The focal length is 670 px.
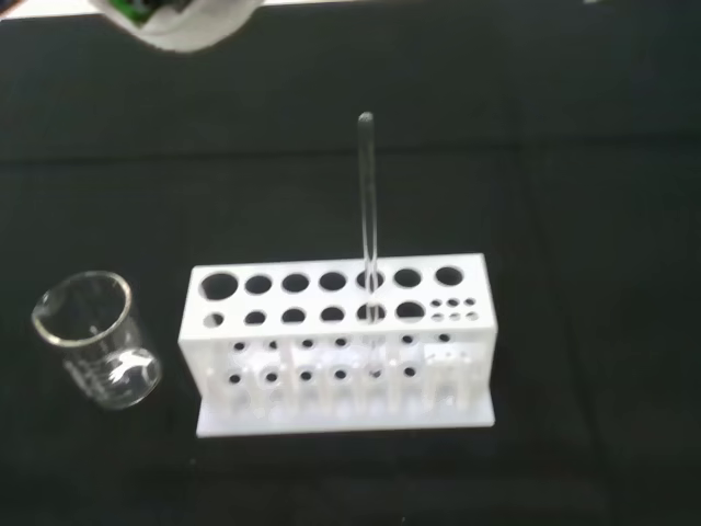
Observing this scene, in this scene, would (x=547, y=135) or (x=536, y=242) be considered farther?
(x=547, y=135)

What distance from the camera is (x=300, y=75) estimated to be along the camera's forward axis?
857mm

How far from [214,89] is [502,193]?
0.390 metres

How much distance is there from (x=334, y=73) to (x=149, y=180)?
278 millimetres

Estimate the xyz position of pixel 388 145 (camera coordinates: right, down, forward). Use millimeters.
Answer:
(39, -134, 754)

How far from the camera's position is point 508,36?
895 millimetres

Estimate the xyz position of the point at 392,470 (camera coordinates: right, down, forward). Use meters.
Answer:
(0.029, 0.153, 0.497)

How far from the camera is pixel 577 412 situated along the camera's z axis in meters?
0.522

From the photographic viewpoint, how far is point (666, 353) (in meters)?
0.555

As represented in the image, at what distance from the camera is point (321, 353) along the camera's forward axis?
0.553m

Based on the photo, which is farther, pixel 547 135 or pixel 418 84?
pixel 418 84

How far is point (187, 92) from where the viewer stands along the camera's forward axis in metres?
0.840

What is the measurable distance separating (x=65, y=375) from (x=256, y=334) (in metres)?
0.201

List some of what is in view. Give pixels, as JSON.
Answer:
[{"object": "white test tube rack", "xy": [341, 341]}, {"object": "clear beaker", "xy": [96, 341]}, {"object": "glass rod", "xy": [367, 219]}]

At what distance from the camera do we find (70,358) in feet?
1.607

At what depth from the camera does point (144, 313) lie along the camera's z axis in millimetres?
608

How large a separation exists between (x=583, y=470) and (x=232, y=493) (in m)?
0.256

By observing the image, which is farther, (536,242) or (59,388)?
(536,242)
